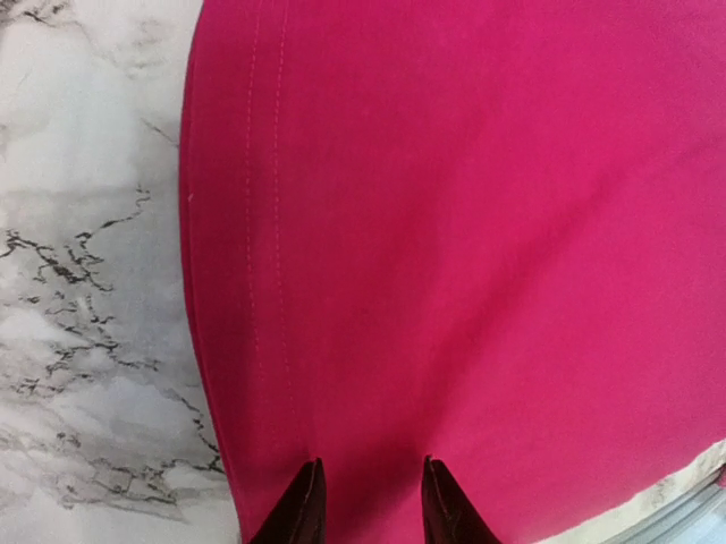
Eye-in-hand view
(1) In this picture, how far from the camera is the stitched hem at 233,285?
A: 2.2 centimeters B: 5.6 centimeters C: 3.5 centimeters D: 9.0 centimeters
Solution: D: 9.0 centimeters
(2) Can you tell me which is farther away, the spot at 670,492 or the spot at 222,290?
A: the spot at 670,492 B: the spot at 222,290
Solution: A: the spot at 670,492
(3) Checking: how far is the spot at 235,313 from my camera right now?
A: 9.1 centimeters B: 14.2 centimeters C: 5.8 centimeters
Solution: A: 9.1 centimeters
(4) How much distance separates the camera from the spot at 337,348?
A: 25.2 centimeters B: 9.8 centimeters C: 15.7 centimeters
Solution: B: 9.8 centimeters
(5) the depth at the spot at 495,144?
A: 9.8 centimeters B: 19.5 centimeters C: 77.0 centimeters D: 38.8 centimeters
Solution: A: 9.8 centimeters
